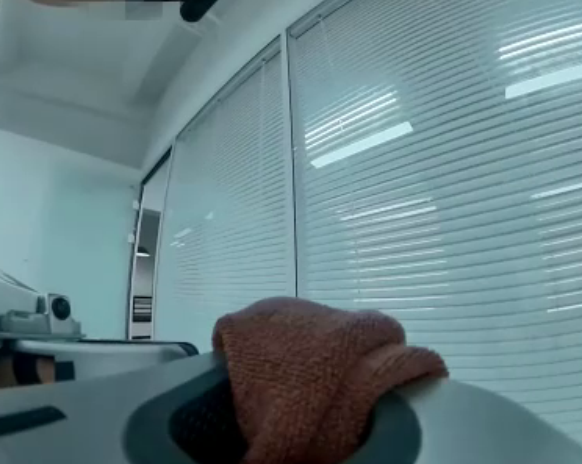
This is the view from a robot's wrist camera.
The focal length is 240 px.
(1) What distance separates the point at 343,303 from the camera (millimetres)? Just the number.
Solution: 489
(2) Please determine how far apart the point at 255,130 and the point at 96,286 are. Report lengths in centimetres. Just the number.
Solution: 166.4
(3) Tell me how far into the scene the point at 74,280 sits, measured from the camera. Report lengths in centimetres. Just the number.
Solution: 132.1
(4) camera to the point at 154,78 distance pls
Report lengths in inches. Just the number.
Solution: 69.1
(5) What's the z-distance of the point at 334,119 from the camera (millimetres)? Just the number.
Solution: 578
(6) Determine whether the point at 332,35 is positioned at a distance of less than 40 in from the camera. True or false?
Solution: True
